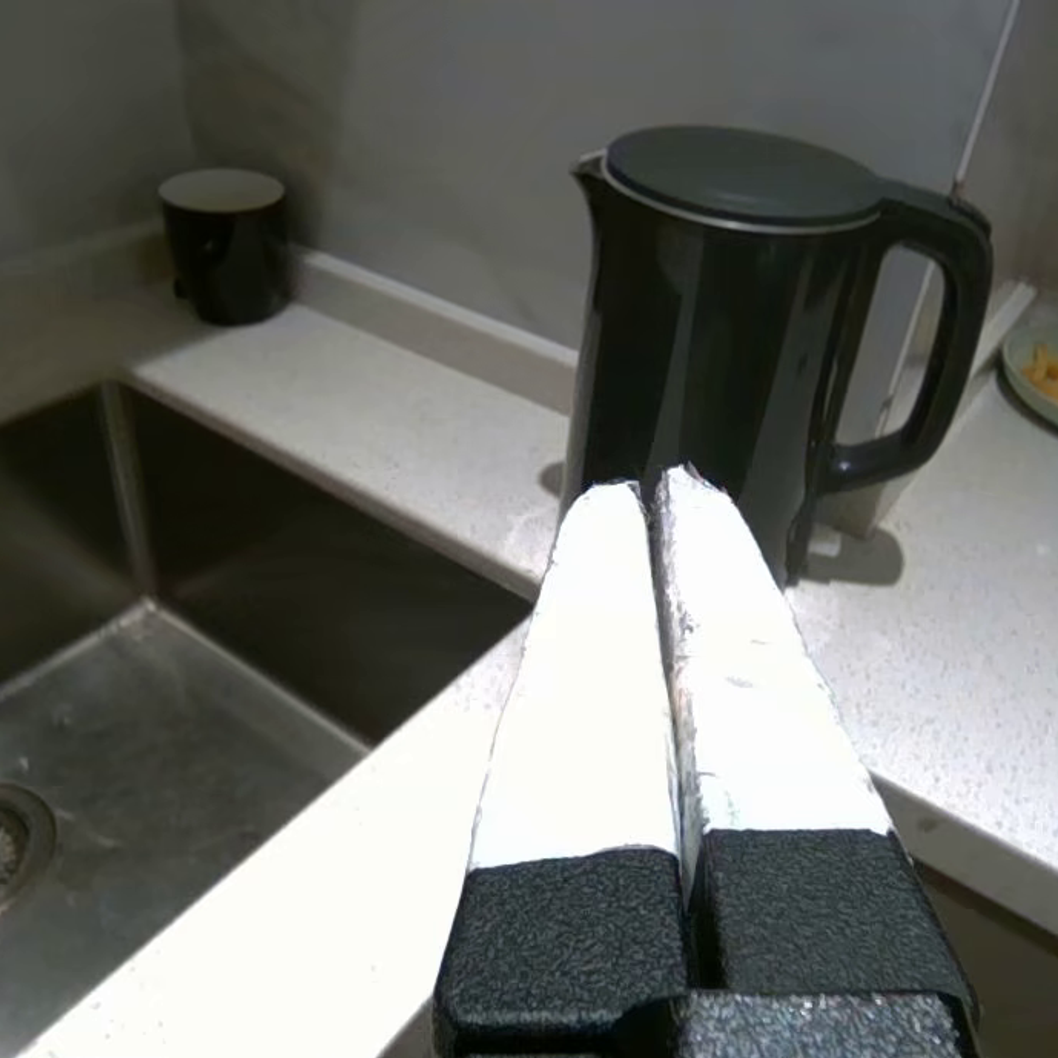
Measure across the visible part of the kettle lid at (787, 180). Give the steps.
Physical span ≈ 12.8 cm
Opposite edges: (606, 159), (885, 192)
Span in the image = sqrt((885 - 606)^2 + (192 - 159)^2) = 281 px
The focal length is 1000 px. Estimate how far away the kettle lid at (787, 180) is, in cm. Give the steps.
Depth = focal length * physical span / span in the image = 1000 * 12.8 / 281 = 45.6 cm
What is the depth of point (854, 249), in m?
0.44
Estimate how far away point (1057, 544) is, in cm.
63.5
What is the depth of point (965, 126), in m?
0.49
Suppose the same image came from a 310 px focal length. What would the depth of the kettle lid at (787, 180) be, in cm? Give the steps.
Depth = focal length * physical span / span in the image = 310 * 12.8 / 281 = 14.1 cm
